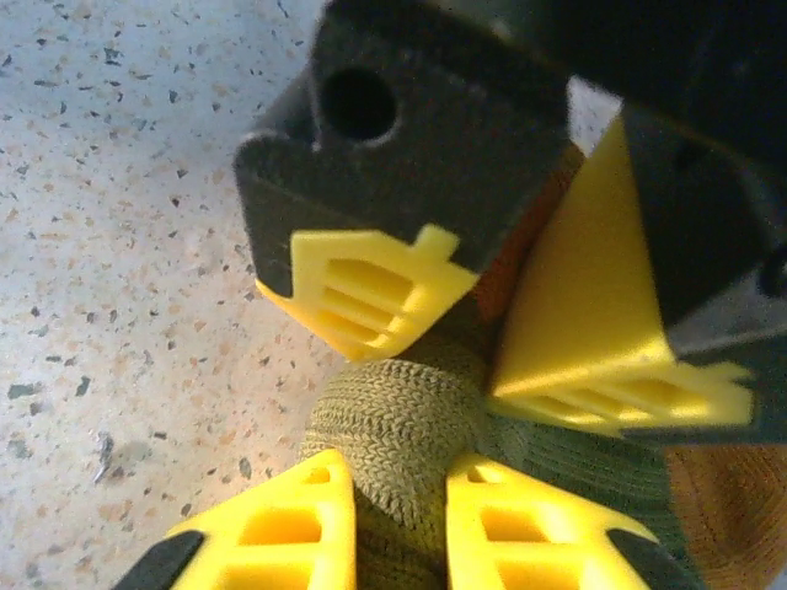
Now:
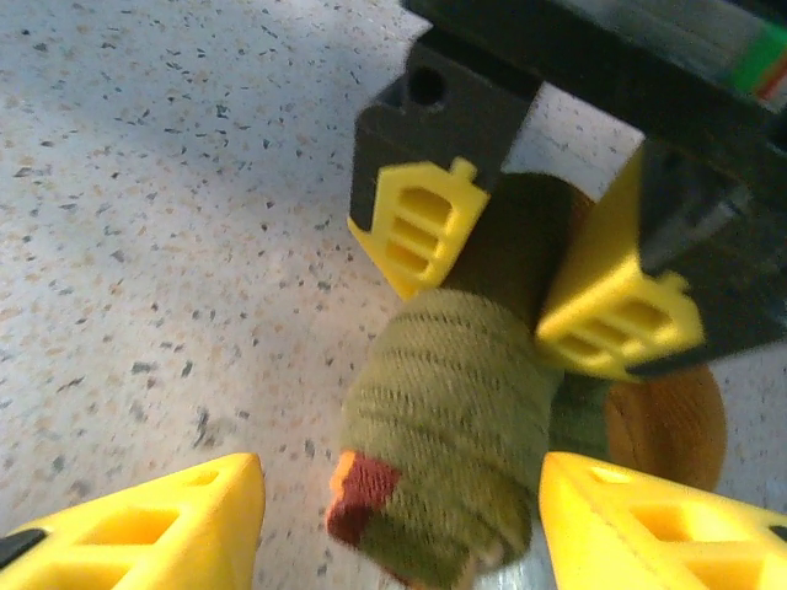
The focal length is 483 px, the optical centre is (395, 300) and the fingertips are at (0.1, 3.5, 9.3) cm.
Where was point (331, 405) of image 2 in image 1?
[269, 412]
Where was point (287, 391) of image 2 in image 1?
[213, 401]
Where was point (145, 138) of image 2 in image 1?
[8, 94]
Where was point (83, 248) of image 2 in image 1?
out of view
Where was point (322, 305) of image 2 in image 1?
[254, 292]
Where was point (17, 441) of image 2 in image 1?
out of view
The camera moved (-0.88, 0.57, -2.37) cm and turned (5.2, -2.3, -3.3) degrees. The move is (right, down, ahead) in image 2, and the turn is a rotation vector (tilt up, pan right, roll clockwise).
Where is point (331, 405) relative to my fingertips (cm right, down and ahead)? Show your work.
In image 1: (269, 412)
Lens distortion: small
Without the rotation = (269, 412) rotated by (-5.2, 2.3, 3.3) degrees = (279, 451)
Parallax in x = 279 - 331 = -52 px
Pixels from centre = 279 - 395 = -116 px
Depth = (focal length · move right - pixels from centre · move ahead) / parallax = (483 · (-0.88) - (-116) · (-2.37)) / (-52) = (-425.04 - 274.92) / (-52) = -699.96 / (-52) = 13.5 cm
Right of the camera = (x - centre x) · depth / focal length = (331 - 395) · 13.5 / 483 = -1.8 cm
Down from the camera = (y - centre y) · depth / focal length = (405 - 300) · 13.5 / 483 = 2.9 cm
Offset = (right, down, depth) - fingertips = (-1.8, 2.9, 13.5) - (0.1, 3.5, 9.3) = (-1.9, -0.6, 4.2) cm
If I closed now, would that point be between the fingertips? no
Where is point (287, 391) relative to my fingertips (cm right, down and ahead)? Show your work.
In image 1: (213, 401)
Lens distortion: small
Without the rotation = (213, 401) rotated by (-5.2, 2.3, 3.3) degrees = (224, 436)
Parallax in x = 224 - 287 = -63 px
Pixels from centre = 224 - 395 = -171 px
Depth = (focal length · move right - pixels from centre · move ahead) / parallax = (483 · (-0.88) - (-171) · (-2.37)) / (-63) = (-425.04 - 405.27) / (-63) = -830.31 / (-63) = 13.2 cm
Right of the camera = (x - centre x) · depth / focal length = (287 - 395) · 13.2 / 483 = -3.0 cm
Down from the camera = (y - centre y) · depth / focal length = (391 - 300) · 13.2 / 483 = 2.5 cm
Offset = (right, down, depth) - fingertips = (-3.0, 2.5, 13.2) - (0.1, 3.5, 9.3) = (-3.1, -1.0, 3.9) cm
If I closed now, would that point be between the fingertips? no
